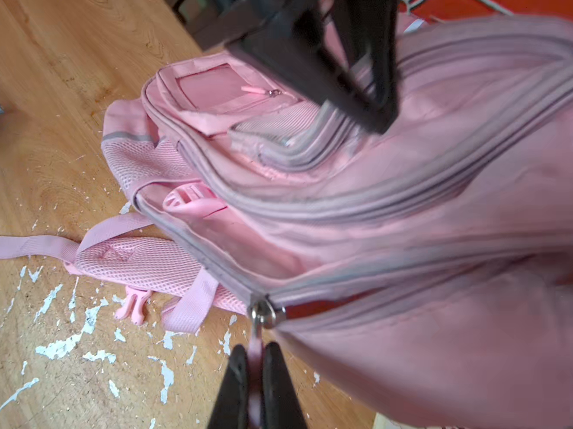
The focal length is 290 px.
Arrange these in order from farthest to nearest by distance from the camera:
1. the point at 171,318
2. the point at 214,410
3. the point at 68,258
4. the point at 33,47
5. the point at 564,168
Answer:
1. the point at 33,47
2. the point at 68,258
3. the point at 171,318
4. the point at 564,168
5. the point at 214,410

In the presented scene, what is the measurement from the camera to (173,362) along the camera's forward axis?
0.887ft

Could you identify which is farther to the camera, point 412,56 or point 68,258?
point 68,258

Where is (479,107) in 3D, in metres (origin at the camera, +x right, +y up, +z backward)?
(0.078, 0.042, -0.127)

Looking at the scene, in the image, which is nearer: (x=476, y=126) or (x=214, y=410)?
(x=214, y=410)

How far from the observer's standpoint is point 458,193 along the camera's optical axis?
0.125 metres

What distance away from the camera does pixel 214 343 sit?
0.280m

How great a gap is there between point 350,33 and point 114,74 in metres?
0.387

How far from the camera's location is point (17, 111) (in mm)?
341

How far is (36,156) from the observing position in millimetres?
323

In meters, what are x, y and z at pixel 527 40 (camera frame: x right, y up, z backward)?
(0.102, 0.070, -0.132)

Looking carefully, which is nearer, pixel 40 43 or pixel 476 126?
pixel 476 126

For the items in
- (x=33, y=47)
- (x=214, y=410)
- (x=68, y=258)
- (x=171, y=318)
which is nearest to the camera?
(x=214, y=410)

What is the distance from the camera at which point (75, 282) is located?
0.282 metres

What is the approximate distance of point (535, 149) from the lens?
12.0 cm

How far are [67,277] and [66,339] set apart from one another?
56 millimetres

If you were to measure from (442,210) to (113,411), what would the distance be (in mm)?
298

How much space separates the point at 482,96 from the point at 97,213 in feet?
1.145

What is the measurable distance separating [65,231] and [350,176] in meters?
0.321

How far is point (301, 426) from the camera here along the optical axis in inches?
2.62

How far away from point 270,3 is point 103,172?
0.329 metres

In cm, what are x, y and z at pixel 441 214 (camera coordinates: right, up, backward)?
(5.9, 0.1, -12.0)

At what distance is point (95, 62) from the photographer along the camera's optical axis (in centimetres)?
38.1
